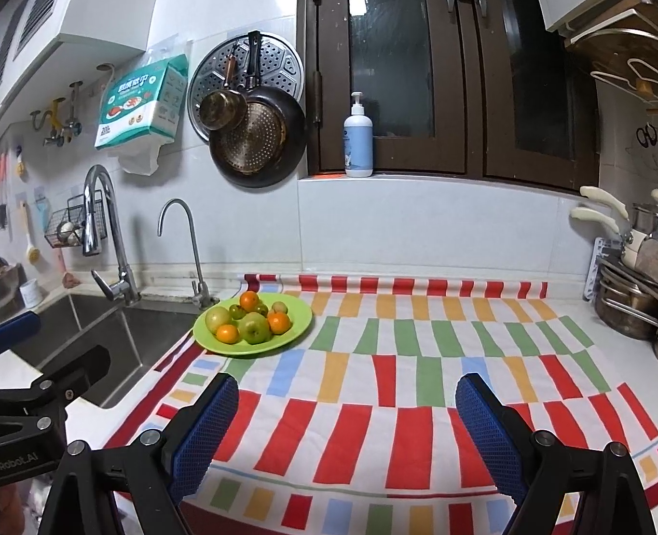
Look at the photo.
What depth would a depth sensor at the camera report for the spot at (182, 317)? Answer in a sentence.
The scene depth at the spot at (182, 317) is 619mm.
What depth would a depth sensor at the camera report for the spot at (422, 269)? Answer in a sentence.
The scene depth at the spot at (422, 269) is 634mm.
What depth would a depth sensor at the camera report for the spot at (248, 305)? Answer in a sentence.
The scene depth at the spot at (248, 305) is 561mm.
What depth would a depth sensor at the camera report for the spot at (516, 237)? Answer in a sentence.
The scene depth at the spot at (516, 237) is 567mm.
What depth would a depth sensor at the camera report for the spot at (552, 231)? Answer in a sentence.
The scene depth at the spot at (552, 231) is 542mm.
